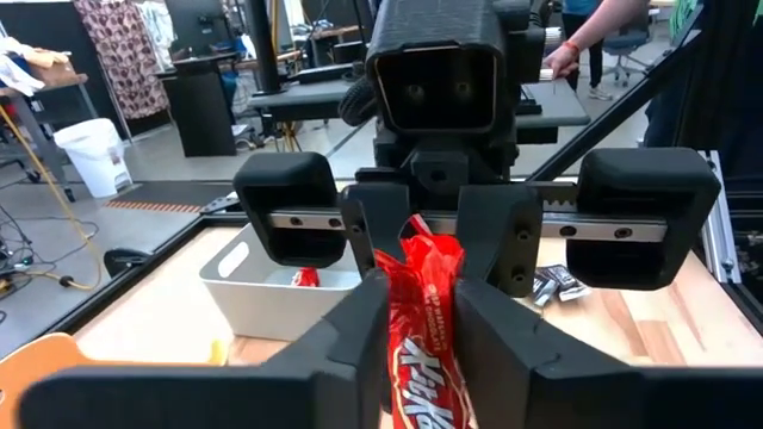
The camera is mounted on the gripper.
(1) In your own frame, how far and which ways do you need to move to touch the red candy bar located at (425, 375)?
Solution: 0.0 cm right / 1.5 cm down / 1.9 cm back.
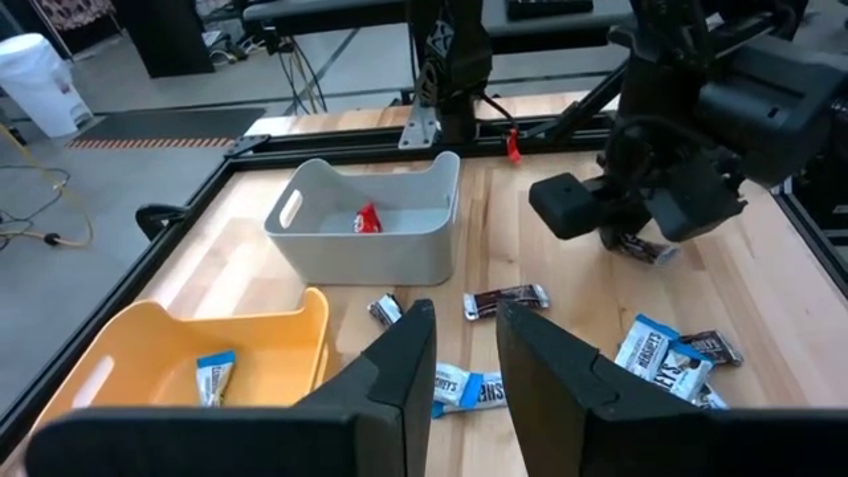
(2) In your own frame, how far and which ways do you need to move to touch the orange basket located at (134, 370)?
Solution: 27.3 cm left / 18.2 cm down / 22.0 cm forward.
